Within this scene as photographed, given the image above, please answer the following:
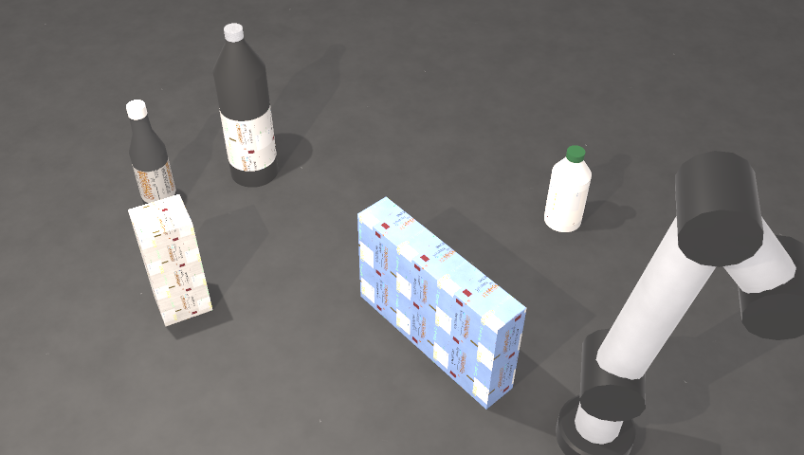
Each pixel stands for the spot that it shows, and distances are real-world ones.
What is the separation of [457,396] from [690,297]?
1.438 feet

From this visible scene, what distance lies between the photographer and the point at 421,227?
1272mm

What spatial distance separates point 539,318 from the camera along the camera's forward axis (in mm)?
1400

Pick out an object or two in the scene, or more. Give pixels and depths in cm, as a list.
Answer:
- box (440,301): 122.7 cm

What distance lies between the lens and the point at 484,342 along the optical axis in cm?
118.6

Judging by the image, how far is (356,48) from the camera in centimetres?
191.5

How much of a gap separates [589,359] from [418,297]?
0.269 metres

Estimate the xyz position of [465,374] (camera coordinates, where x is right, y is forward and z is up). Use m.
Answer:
(0.093, 1.276, -0.215)

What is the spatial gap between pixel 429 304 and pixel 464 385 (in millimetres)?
140

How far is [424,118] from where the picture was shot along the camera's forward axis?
1748mm

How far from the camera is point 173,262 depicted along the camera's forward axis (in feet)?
4.252

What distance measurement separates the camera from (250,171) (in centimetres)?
157.7

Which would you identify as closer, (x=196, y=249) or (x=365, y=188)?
(x=196, y=249)

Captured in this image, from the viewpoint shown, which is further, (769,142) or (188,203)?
(769,142)

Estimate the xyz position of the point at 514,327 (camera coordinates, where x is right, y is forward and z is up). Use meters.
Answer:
(0.151, 1.178, -0.135)

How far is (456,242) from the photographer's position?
4.969 feet

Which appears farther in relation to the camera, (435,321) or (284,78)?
(284,78)

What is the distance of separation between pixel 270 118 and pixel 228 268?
27.8 centimetres
